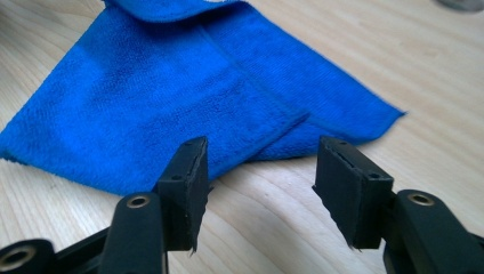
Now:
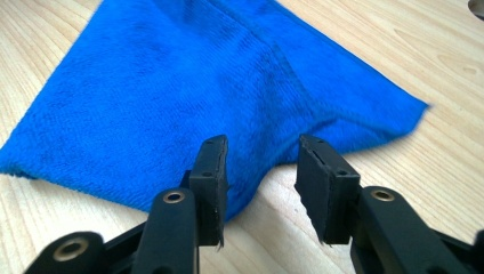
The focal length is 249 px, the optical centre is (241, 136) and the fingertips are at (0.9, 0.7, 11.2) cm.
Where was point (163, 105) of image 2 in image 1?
[136, 103]
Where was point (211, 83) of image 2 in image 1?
[185, 87]
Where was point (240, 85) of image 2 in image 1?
[214, 91]
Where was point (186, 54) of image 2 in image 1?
[165, 59]
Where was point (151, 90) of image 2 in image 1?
[127, 90]
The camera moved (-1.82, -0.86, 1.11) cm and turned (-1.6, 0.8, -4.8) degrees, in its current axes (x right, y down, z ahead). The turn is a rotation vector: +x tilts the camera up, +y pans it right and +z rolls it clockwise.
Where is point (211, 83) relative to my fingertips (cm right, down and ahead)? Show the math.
Match in image 1: (185, 87)
Lens distortion: small
Without the rotation = (185, 87) rotated by (1.6, -0.8, 4.8) degrees = (186, 75)
Shift in x = 186 - 211 = -25 px
Pixels from centre = 186 - 241 = -55 px
Depth = (focal length * move right - pixels from centre * move ahead) / shift = (249 * (-1.82) - (-55) * 1.11) / (-25) = (-453.18 - (-61.05)) / (-25) = -392.13 / (-25) = 15.7 cm
Right of the camera = (x - centre x) * depth / focal length = (211 - 241) * 15.7 / 249 = -1.9 cm
Down from the camera = (y - centre y) * depth / focal length = (83 - 136) * 15.7 / 249 = -3.3 cm
From the fingertips = (right, down, depth) - fingertips = (-1.9, -3.3, 15.7) - (0.9, 0.7, 11.2) = (-2.8, -4.0, 4.5) cm
Would the fingertips close on that exact spot? no
